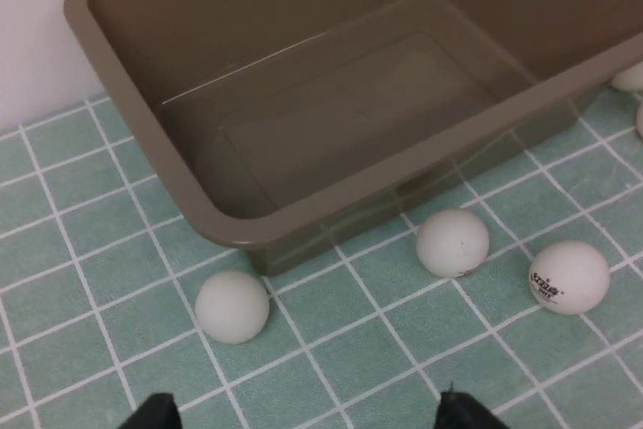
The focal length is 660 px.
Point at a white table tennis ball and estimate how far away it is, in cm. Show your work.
Location: (568, 281)
Edge pixels: (568, 240), (568, 314)
Apparent size = 314 − 240 = 74 px
Actual size ≈ 3.9 cm
Distance = focal length × actual size / apparent size = 660 × 3.9 / 74 = 34.8 cm
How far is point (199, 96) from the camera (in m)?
0.467
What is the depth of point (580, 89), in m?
0.338
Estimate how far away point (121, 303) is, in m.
0.383
